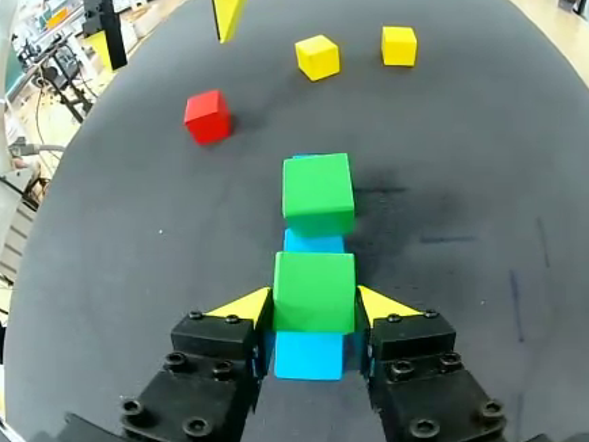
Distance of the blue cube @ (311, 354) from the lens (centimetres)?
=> Somewhere near 11.9 centimetres.
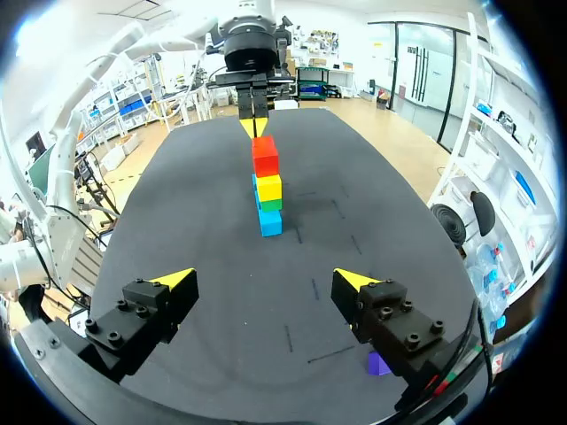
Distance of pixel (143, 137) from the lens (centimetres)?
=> Somewhere near 277.7 centimetres.
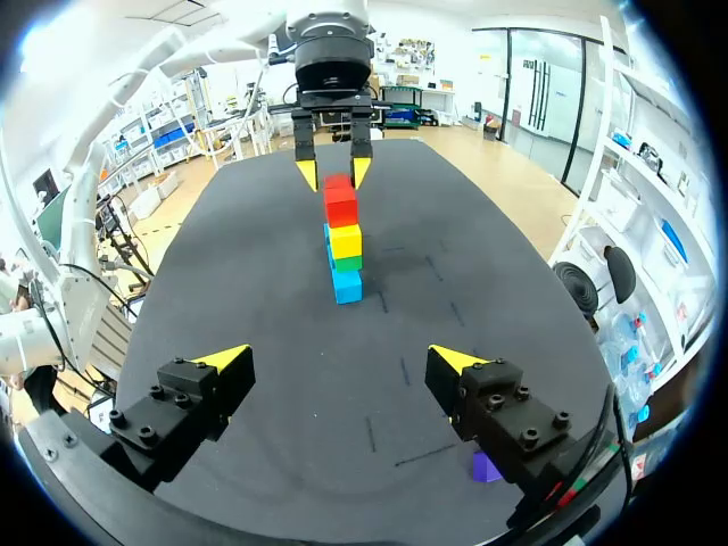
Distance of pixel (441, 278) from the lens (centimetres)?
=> Somewhere near 30.0 centimetres.
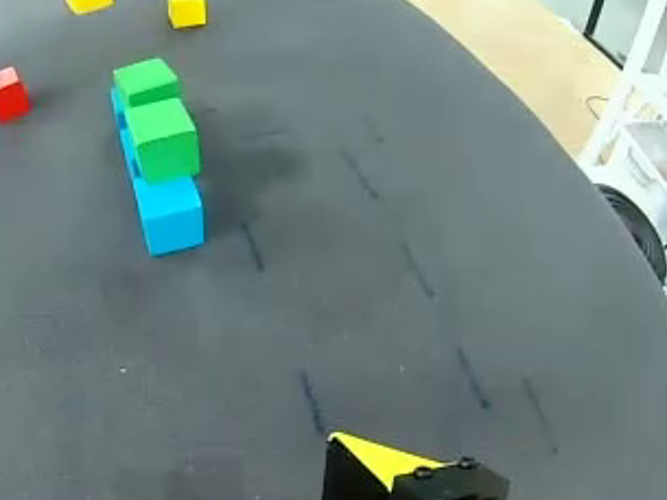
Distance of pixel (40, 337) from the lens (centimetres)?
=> Somewhere near 18.6 centimetres.
